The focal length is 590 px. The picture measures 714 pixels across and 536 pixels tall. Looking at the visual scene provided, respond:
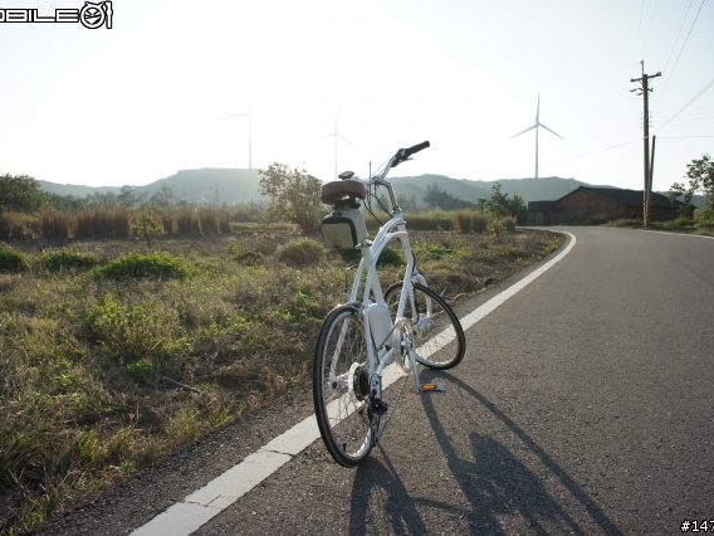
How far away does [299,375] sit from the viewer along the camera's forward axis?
13.3ft

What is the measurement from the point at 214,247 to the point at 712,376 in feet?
39.9

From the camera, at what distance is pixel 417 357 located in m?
4.05

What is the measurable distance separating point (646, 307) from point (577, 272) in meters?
3.44

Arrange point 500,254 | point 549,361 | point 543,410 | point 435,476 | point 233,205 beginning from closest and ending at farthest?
point 435,476 → point 543,410 → point 549,361 → point 500,254 → point 233,205

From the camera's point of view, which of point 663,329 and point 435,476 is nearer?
point 435,476

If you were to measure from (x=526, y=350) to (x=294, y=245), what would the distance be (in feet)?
23.4

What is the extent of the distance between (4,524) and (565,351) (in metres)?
3.73

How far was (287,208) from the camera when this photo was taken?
88.3 ft

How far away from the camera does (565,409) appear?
3.27m

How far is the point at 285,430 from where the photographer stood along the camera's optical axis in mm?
3011

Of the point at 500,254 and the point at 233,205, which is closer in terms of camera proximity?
the point at 500,254

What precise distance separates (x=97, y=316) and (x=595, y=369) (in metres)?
3.87

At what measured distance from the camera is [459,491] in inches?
94.1

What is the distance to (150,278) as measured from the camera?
7584 millimetres

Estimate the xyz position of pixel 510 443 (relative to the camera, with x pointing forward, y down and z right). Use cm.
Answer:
(284, 85, 75)

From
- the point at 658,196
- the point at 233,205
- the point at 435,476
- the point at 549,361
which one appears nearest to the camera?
the point at 435,476

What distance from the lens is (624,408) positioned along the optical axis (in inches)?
129

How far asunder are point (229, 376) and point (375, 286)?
4.83 ft

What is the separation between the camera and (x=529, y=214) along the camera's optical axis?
233 feet

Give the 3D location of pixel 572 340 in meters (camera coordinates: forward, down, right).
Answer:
(4.86, 0.60, 1.79)

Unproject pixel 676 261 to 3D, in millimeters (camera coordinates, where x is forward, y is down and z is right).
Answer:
(11190, -132, 6119)

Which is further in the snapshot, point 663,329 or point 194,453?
point 663,329
